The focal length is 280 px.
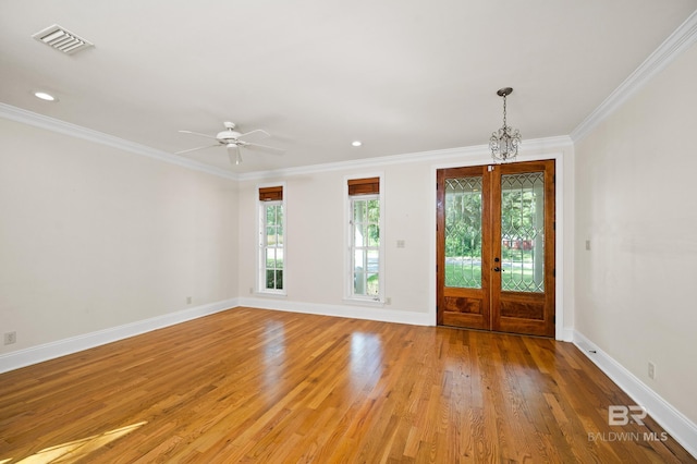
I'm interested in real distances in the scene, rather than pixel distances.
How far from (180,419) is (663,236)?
3.93m

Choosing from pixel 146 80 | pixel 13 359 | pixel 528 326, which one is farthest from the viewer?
pixel 528 326

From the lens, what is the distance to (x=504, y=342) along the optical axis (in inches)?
150

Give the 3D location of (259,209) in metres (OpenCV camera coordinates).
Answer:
(-1.86, -0.47, 5.94)

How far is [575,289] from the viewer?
380 centimetres

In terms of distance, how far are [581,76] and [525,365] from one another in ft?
9.43

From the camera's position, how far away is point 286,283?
557 centimetres

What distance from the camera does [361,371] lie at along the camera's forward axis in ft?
9.77

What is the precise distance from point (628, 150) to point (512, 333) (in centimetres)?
270

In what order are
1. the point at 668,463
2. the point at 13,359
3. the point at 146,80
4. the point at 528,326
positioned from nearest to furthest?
1. the point at 668,463
2. the point at 146,80
3. the point at 13,359
4. the point at 528,326

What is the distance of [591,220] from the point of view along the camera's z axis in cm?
334

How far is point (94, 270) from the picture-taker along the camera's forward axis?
371cm

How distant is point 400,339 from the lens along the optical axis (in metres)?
3.95

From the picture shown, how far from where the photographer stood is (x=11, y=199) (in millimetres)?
3049

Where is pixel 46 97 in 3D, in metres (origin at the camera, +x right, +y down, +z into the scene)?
(-2.97, -1.32, 2.79)

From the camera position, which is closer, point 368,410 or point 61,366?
point 368,410

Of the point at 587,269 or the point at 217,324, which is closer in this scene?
the point at 587,269

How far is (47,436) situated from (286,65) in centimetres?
324

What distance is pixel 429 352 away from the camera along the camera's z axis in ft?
11.4

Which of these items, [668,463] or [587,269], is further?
[587,269]

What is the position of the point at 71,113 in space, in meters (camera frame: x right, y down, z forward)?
(-3.09, -1.32, 3.16)

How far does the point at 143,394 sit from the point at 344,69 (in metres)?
3.34

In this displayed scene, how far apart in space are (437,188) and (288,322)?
3.29m
